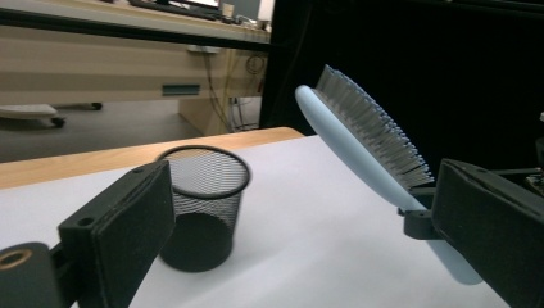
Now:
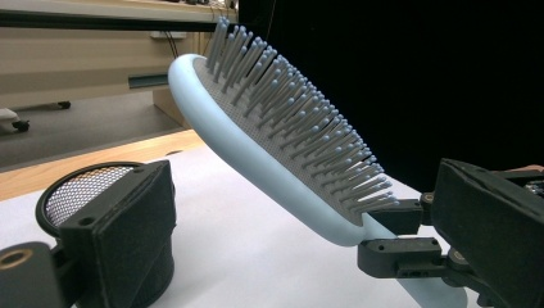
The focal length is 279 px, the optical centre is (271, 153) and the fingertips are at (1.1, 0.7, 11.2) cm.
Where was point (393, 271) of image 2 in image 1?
[430, 233]
